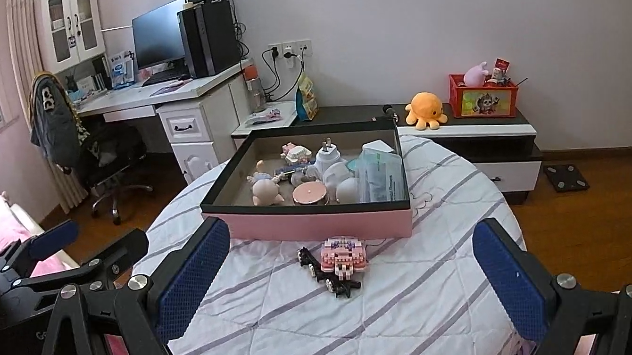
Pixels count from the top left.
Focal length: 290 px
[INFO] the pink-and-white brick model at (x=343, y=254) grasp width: 0.051 meters
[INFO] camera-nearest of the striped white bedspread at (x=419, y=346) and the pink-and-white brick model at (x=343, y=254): the striped white bedspread
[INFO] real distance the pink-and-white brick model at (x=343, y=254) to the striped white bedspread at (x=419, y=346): 0.133 meters
